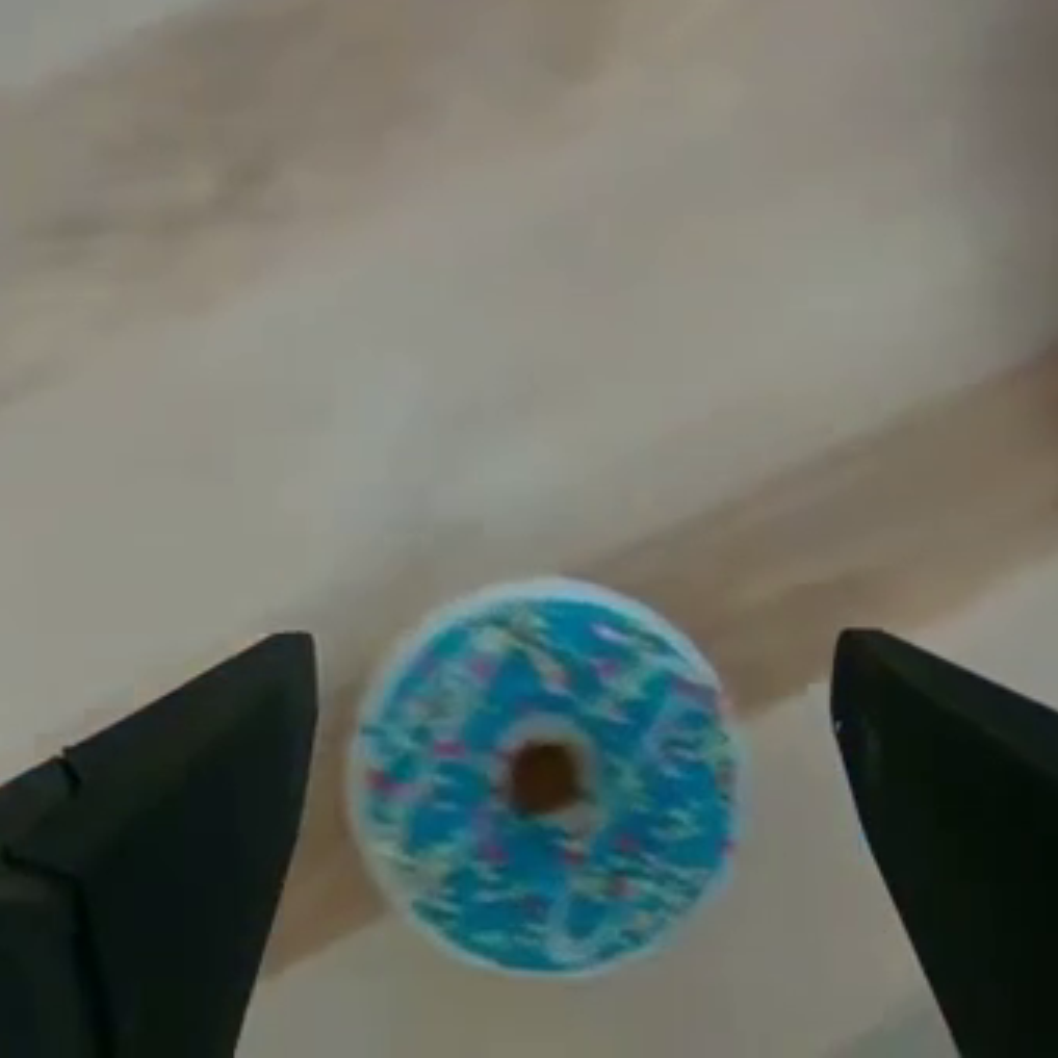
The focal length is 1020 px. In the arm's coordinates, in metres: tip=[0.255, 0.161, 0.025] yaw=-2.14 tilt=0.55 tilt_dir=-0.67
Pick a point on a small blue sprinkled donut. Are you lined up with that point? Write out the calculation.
Small blue sprinkled donut: pixel (547, 778)
Going straight down, the gripper lands at: (584, 684)
Gap right in the picture ~ -0.005 m
Gap up in the picture ~ -0.009 m
Picture right, in the arm's axes = (cos(yaw), sin(yaw)) = (cos(-2.14), sin(-2.14)) = (-0.539, -0.842)
Picture up, in the arm's axes = (-sin(yaw), cos(yaw)) = (0.842, -0.539)
Move = gap right * picture right + gap up * picture up = -0.005 * (-0.539, -0.842) + (-0.009) * (0.842, -0.539) = (-0.005, 0.009) m
Goal = tip + move = (0.255, 0.161) + (-0.005, 0.009) = (0.250, 0.170) m
Length of the move = sqrt((-0.005)**2 + 0.009**2) = 0.010 m
Lined up (within 0.02 m)? 0.010 < 0.02, so yes
